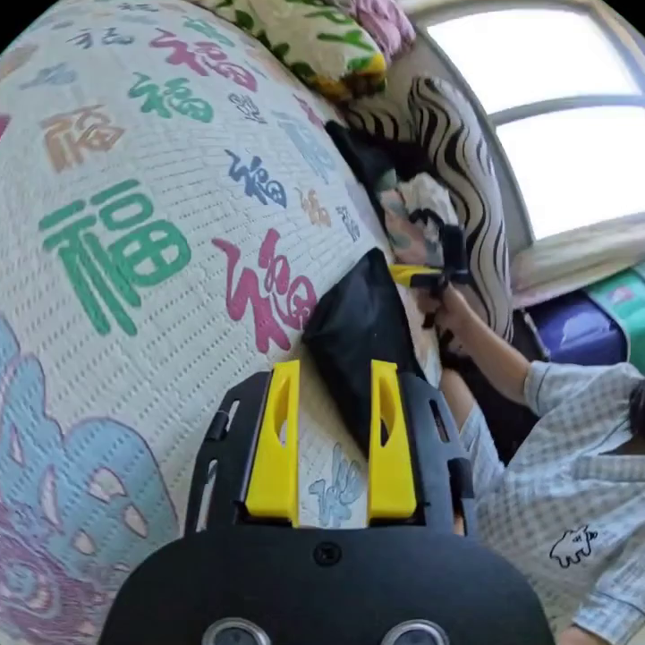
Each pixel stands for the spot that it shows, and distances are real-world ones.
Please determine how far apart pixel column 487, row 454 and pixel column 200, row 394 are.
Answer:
65.5 centimetres
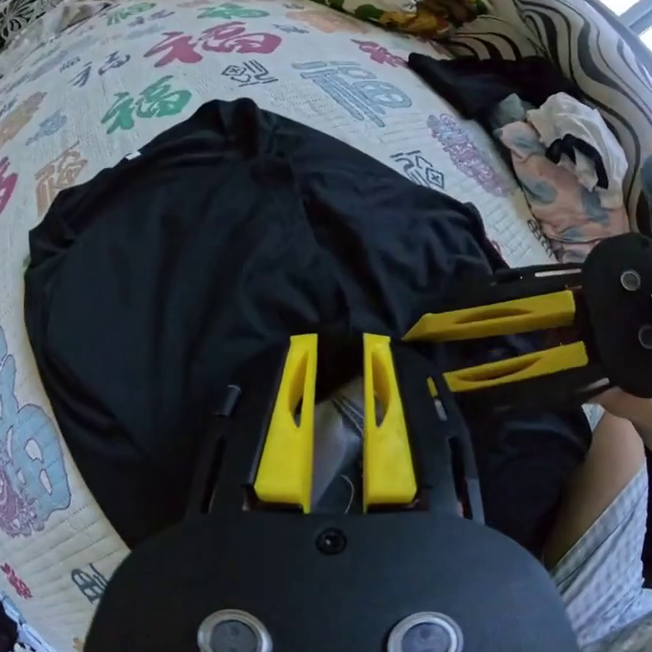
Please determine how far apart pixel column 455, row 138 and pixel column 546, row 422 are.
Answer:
39.3 centimetres
